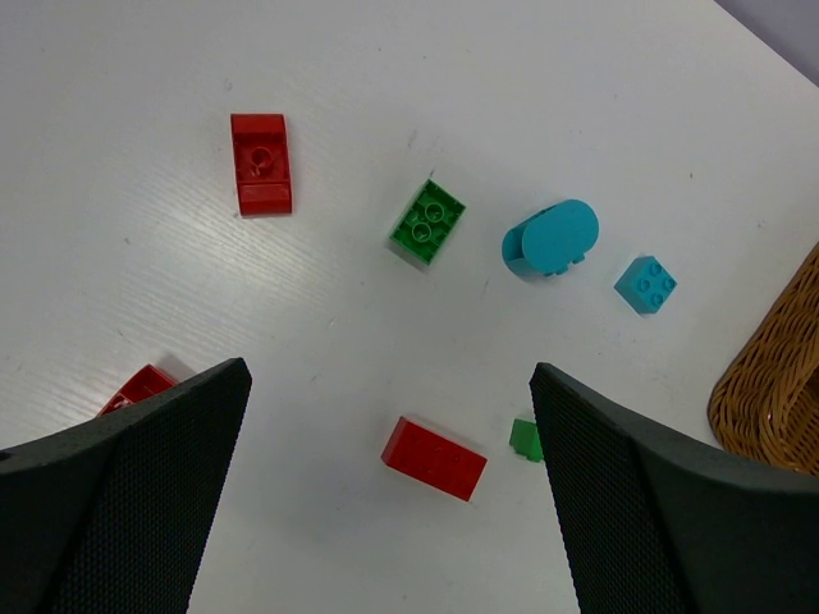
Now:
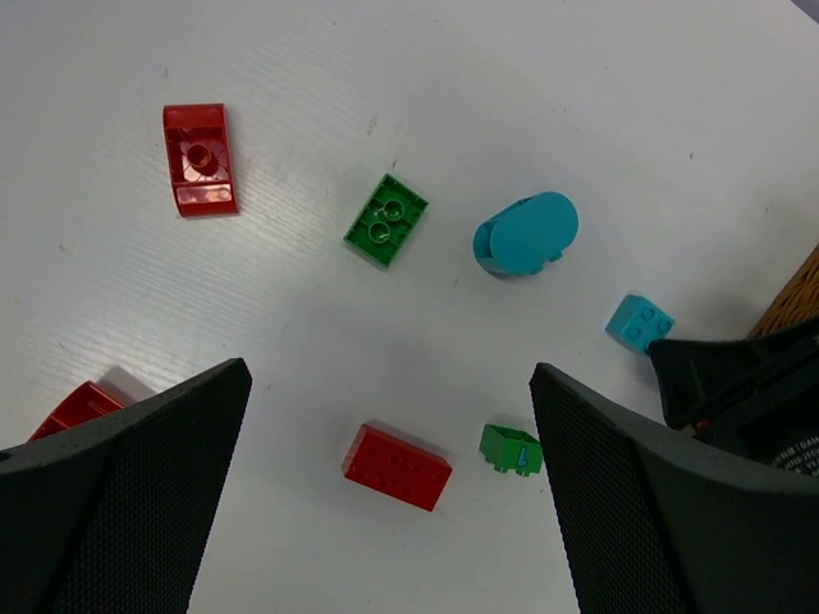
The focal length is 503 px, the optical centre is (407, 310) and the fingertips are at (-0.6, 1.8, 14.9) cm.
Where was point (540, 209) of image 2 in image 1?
[565, 215]
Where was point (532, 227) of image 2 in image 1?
[558, 231]
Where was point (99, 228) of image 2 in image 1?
[163, 223]
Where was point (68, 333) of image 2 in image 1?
[128, 321]
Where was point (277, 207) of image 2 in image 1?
[327, 208]
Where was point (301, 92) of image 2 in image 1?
[350, 107]
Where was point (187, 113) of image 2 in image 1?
[252, 120]
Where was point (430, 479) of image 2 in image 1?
[466, 469]
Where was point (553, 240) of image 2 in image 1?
[576, 244]
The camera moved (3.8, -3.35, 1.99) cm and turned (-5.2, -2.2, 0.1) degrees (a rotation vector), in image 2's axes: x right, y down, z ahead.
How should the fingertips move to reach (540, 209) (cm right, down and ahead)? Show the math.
In image 1: (565, 215)
Lens distortion: small
Corrected for the turn = (565, 215) rotated by (5.2, 2.2, -0.1) degrees = (590, 165)
Shift in x = 590 - 540 = 50 px
Pixels from centre = 590 - 407 = 183 px
Depth = (focal length * move right - pixels from centre * move ahead) / shift = (503 * 3.8 - 183 * 1.99) / 50 = (1911.4 - 364.17) / 50 = 1547.23 / 50 = 30.9 cm
Right of the camera = (x - centre x) * depth / focal length = (540 - 407) * 30.9 / 503 = 8.2 cm
Down from the camera = (y - centre y) * depth / focal length = (209 - 310) * 30.9 / 503 = -6.2 cm
Offset = (right, down, depth) - fingertips = (8.2, -6.2, 30.9) - (-0.6, 1.8, 14.9) = (8.8, -8.0, 16.0) cm
Between the fingers? no
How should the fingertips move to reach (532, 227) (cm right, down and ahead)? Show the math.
In image 1: (558, 231)
Lens distortion: small
Corrected for the turn = (558, 231) rotated by (5.2, 2.2, -0.1) degrees = (582, 182)
Shift in x = 582 - 532 = 50 px
Pixels from centre = 582 - 407 = 175 px
Depth = (focal length * move right - pixels from centre * move ahead) / shift = (503 * 3.8 - 175 * 1.99) / 50 = (1911.4 - 348.25) / 50 = 1563.15 / 50 = 31.3 cm
Right of the camera = (x - centre x) * depth / focal length = (532 - 407) * 31.3 / 503 = 7.8 cm
Down from the camera = (y - centre y) * depth / focal length = (227 - 310) * 31.3 / 503 = -5.2 cm
Offset = (right, down, depth) - fingertips = (7.8, -5.2, 31.3) - (-0.6, 1.8, 14.9) = (8.4, -7.0, 16.4) cm
Between the fingers? no
